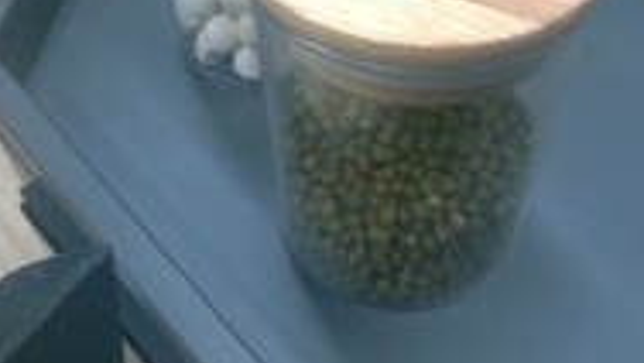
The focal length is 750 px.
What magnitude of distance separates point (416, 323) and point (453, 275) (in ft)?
0.050

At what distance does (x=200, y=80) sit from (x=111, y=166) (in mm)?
37

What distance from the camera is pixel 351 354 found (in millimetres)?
167

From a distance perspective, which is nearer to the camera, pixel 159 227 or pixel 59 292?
pixel 59 292

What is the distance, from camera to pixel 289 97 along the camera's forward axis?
140mm

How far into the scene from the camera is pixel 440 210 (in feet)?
0.486

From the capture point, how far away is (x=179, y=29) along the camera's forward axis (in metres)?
0.229

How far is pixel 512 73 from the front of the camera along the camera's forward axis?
120 mm

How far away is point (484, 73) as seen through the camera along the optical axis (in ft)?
0.387

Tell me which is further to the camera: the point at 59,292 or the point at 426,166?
the point at 426,166

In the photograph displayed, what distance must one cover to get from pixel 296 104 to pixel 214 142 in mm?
73

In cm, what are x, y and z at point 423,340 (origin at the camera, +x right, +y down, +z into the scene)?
(2.3, 3.7, 16.8)

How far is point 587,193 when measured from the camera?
192 mm

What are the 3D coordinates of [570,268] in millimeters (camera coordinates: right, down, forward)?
(61, 21, 177)

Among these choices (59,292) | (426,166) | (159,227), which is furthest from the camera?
(159,227)

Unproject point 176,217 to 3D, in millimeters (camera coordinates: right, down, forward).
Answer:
(-37, 9, 194)

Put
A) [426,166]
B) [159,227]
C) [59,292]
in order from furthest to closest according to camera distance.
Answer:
1. [159,227]
2. [426,166]
3. [59,292]

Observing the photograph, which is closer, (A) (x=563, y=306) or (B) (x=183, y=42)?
(A) (x=563, y=306)

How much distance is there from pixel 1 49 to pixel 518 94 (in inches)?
5.88

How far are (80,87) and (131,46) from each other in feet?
0.069

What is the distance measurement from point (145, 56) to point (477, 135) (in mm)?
129

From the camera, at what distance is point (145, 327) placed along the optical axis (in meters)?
0.178

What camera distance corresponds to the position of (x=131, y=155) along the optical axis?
0.678 ft
